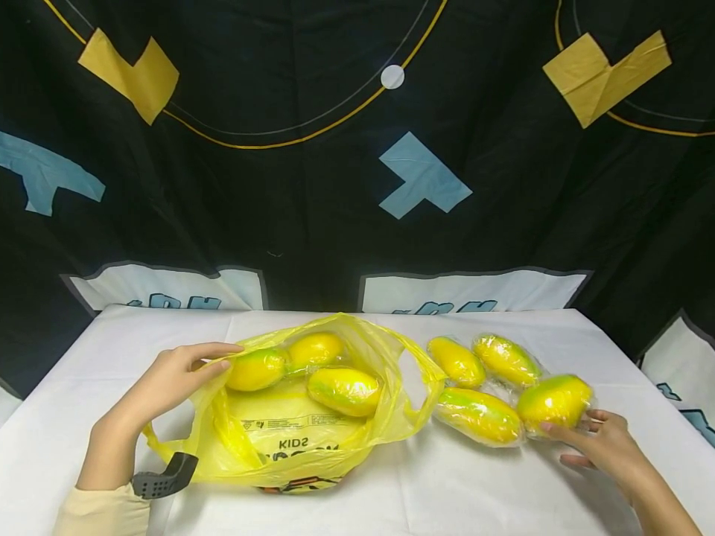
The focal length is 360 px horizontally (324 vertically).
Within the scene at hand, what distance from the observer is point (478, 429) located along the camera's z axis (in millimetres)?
488

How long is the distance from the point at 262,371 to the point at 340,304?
0.245m

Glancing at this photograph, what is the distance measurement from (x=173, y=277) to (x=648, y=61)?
78.6 centimetres

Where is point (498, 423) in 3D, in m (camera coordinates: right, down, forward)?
(0.182, 0.226, 0.491)

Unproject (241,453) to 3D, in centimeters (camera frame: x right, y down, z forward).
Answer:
(-15.1, 27.2, 46.4)

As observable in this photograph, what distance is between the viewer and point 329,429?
19.89 inches

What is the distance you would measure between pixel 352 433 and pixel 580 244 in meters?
0.512

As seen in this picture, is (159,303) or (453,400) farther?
(159,303)

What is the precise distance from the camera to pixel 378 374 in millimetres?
516

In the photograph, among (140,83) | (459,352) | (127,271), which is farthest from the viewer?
(127,271)

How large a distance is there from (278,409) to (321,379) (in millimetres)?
83

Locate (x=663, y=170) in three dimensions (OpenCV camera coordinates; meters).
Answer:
(0.442, -0.158, 0.570)

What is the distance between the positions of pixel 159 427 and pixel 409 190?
51.1cm

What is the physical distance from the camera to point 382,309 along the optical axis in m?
0.753

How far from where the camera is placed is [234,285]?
67.4 cm

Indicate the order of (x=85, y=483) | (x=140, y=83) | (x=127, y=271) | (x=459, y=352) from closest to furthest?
(x=85, y=483) → (x=140, y=83) → (x=459, y=352) → (x=127, y=271)

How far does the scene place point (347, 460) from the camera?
0.417 metres

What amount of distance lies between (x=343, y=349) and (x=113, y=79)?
0.522 metres

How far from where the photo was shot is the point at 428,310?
2.477 feet

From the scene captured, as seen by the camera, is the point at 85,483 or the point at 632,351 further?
the point at 632,351

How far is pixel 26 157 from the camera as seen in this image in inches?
17.68

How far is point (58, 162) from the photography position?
0.476m

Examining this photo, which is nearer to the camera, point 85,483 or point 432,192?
point 85,483
